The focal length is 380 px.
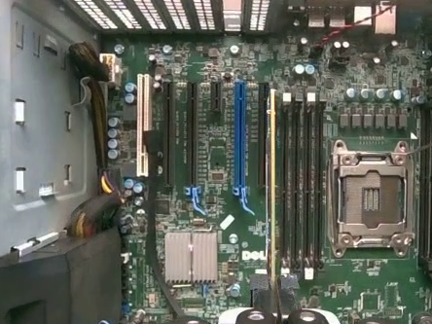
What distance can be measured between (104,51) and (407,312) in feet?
1.164

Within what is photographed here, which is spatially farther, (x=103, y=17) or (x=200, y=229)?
(x=200, y=229)

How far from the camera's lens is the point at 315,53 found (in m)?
0.328

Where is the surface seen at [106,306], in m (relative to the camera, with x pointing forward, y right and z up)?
(0.284, -0.079, -0.104)

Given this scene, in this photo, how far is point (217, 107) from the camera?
1.073ft

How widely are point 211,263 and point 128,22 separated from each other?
21.1cm

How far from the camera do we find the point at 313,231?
33.1 cm

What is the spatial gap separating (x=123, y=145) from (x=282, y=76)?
0.498 feet

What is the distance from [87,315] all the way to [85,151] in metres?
0.128

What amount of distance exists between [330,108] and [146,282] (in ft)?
0.734

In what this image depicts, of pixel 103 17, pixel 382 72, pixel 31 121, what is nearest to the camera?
pixel 31 121

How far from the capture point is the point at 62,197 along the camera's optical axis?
277 mm

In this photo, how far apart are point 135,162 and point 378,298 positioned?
0.247 metres

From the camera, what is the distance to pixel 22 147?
0.227 meters

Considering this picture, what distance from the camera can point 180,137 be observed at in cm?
34.0

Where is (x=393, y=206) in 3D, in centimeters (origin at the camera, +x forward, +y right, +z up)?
(32.7, 15.7, -4.0)

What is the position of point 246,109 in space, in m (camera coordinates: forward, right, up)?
(0.336, 0.027, 0.046)

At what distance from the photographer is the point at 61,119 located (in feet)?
0.911

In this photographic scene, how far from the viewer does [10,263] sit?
0.204 metres

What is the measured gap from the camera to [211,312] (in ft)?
1.114

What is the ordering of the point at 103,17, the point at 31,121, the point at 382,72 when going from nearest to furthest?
the point at 31,121, the point at 103,17, the point at 382,72

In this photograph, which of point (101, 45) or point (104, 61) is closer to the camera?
point (104, 61)
